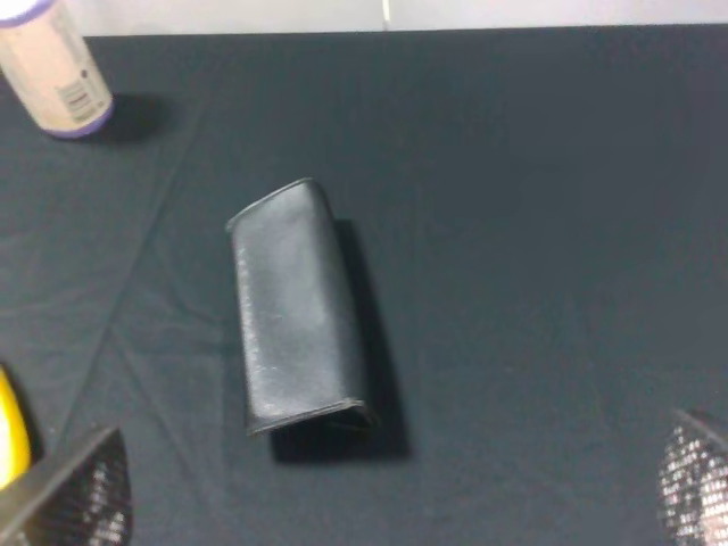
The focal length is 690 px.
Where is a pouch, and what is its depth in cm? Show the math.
Location: (298, 308)
Opposite edges: (238, 312), (353, 300)
Apparent size = sqrt((353 - 238)^2 + (312 - 300)^2) = 116 px
True size: about 7.0 cm
Depth = focal length * true size / apparent size = 690 * 7.0 / 116 = 41.6 cm
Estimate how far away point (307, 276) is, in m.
0.41
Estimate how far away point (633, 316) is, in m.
0.42
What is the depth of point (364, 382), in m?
0.37
